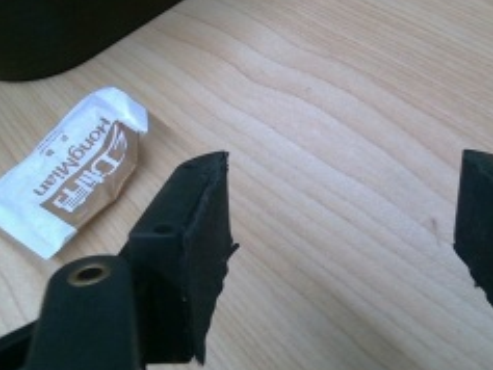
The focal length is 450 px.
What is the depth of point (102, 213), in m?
0.166
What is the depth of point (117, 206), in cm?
16.7
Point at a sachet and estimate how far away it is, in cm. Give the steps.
Position in the image: (63, 171)
Edges: (11, 235), (136, 102)
Size in the image = √((136 − 11)² + (235 − 102)²) = 183 px
Physical size ≈ 6.5 cm
Distance from the camera = focal length × physical size ÷ size in the image = 450 × 6.5 ÷ 183 = 16.0 cm
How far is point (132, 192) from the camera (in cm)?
17.0
